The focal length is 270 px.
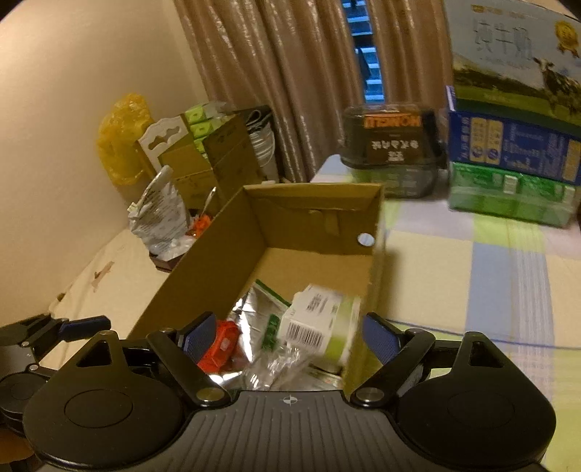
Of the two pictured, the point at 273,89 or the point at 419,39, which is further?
the point at 273,89

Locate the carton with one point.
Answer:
(319, 326)

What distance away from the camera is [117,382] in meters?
0.05

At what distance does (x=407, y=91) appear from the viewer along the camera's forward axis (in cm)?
114.4

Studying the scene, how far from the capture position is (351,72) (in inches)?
45.73

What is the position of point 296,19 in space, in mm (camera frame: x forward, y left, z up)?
(1033, -32, 1214)

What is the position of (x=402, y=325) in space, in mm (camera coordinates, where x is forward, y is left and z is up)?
(317, -144, -94)

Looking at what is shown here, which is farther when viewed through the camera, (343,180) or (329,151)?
(329,151)

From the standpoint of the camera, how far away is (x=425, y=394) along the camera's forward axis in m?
0.05

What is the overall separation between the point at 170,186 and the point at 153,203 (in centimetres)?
9.8

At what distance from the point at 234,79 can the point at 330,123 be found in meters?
0.70

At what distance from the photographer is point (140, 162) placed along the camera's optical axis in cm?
117.7

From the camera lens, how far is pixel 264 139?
1.40 m

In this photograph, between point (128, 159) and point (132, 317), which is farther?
point (128, 159)

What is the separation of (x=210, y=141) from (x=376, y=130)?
790 mm

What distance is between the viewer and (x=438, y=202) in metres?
0.46

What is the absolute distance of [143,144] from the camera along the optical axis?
1.10m

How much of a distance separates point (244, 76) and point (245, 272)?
4.957 feet
